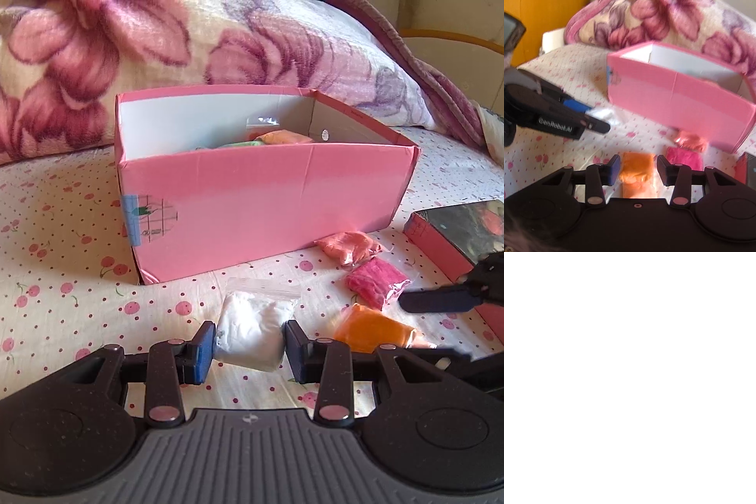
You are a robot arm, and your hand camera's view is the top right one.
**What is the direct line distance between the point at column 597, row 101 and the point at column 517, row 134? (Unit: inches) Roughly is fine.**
They're about 7 in apart.

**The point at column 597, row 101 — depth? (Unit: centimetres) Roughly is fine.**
The point at column 597, row 101 sits about 30 cm away.

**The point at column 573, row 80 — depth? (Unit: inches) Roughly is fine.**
I'd say 15 in.

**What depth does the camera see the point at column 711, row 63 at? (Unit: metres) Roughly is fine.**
Its depth is about 0.31 m.

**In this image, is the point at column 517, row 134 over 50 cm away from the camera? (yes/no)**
no

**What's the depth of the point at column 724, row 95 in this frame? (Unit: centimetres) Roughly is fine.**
About 17 cm from the camera.

